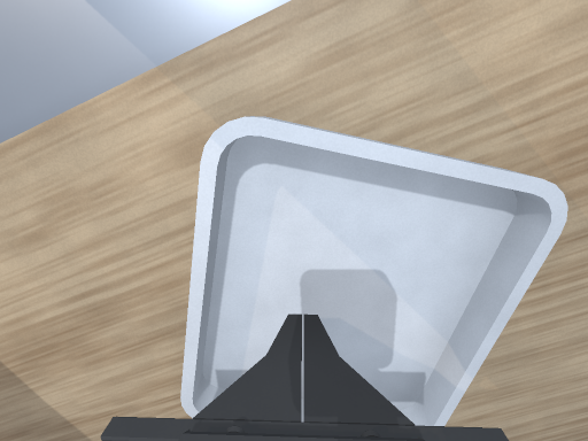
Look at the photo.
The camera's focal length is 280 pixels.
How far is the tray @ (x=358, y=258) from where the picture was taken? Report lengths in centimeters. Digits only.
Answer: 12.6
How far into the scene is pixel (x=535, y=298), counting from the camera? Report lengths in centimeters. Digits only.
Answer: 13.9
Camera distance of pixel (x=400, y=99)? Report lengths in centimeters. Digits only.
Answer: 10.5
